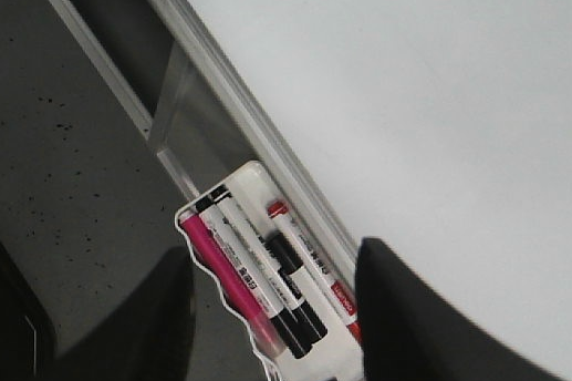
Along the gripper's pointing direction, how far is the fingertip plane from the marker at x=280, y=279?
26.4 cm
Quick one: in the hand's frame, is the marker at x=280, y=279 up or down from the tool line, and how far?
down by 18.7 cm
